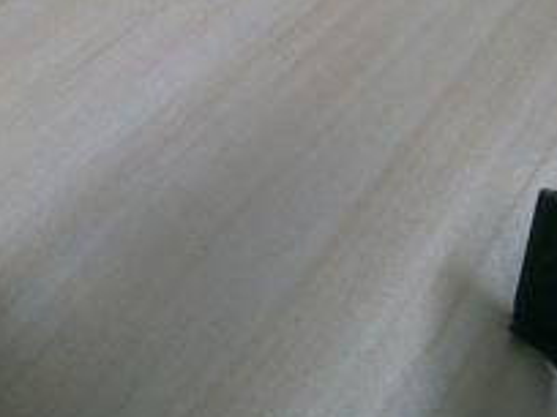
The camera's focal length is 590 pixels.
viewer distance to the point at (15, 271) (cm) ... 10
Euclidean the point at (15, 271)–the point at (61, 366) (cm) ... 2
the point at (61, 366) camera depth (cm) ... 9
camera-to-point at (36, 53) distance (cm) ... 11
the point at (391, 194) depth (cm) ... 11
